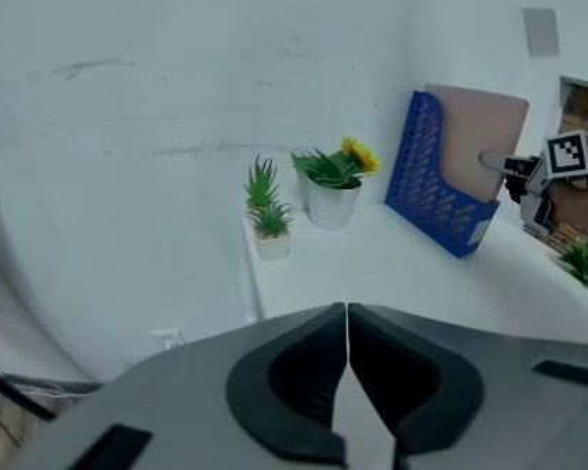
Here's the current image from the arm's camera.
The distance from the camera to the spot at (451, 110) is 0.312 metres.
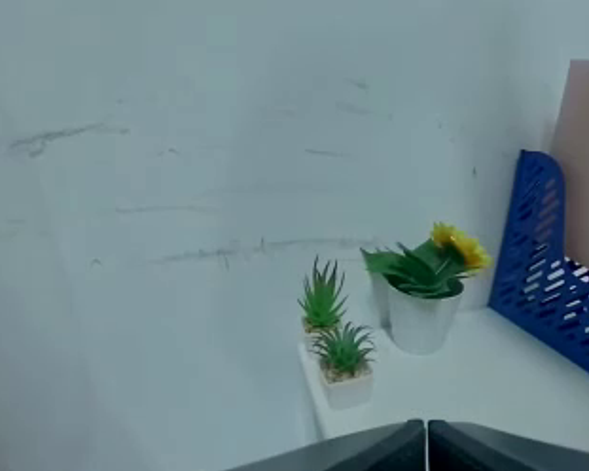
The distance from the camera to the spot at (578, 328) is 0.250 metres.
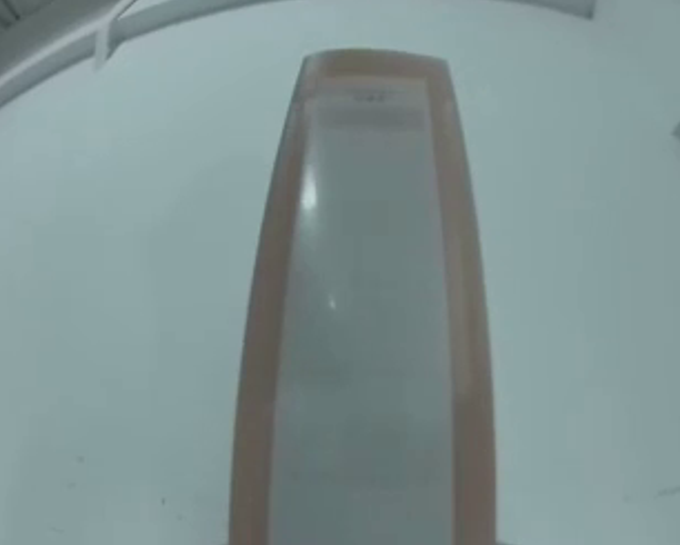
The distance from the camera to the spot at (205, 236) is 0.415 metres.
